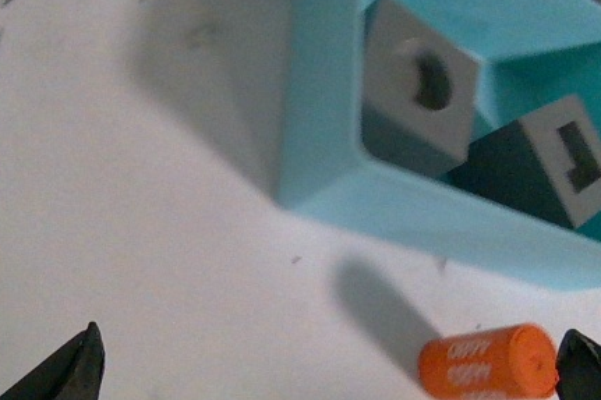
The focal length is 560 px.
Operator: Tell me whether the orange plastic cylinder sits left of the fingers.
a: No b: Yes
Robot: a
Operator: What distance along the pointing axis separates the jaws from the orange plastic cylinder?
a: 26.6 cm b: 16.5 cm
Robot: b
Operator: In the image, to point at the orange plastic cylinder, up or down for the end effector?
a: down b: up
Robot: a
